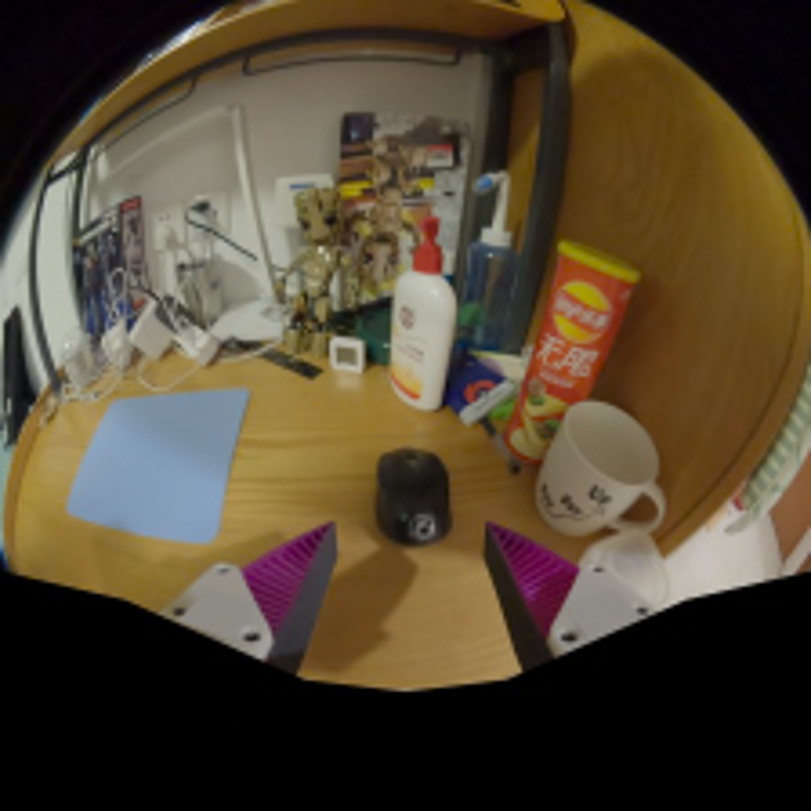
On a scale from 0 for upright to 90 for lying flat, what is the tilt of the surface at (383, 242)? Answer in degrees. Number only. 0
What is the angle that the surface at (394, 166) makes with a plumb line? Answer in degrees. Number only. 1
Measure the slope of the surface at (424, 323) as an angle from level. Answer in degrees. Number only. 89
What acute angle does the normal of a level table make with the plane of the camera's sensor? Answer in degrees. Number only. 40
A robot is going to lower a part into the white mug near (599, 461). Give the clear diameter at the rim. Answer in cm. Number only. 9
